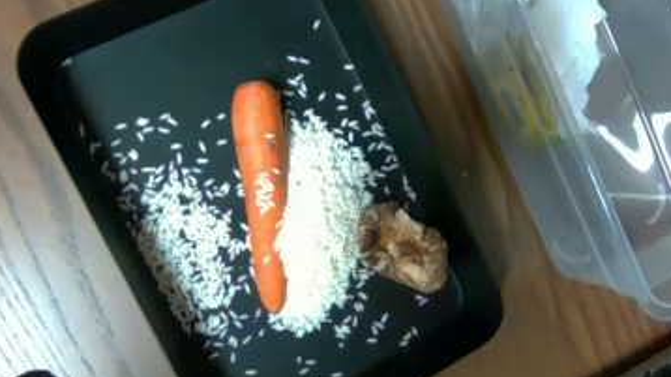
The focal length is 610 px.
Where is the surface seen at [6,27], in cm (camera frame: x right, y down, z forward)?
(-18.9, -9.3, 35.3)

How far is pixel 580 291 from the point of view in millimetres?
424

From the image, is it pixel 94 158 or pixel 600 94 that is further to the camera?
pixel 600 94

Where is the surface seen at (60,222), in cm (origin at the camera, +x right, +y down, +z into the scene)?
(-15.8, 1.9, 35.6)

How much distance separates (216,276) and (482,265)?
0.164 meters

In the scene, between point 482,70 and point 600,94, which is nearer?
point 482,70

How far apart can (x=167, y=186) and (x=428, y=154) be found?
159mm

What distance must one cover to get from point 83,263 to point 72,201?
0.120ft

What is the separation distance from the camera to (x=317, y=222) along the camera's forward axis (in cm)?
37.4

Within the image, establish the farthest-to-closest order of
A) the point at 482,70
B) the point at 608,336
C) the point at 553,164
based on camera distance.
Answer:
1. the point at 608,336
2. the point at 482,70
3. the point at 553,164

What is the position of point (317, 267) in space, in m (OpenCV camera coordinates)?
(-0.011, 0.048, 0.375)

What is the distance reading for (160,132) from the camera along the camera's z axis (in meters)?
0.367

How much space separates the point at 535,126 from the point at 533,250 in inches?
4.03

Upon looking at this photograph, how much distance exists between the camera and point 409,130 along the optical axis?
1.259ft

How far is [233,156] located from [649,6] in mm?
290

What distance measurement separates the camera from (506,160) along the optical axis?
0.415m

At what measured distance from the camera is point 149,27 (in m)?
0.367

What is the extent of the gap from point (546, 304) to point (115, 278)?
0.927ft

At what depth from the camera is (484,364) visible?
407mm

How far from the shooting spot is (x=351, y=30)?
0.382m

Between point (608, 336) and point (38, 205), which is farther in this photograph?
point (608, 336)

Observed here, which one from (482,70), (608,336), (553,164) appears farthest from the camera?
(608,336)

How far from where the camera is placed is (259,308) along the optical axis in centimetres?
37.5
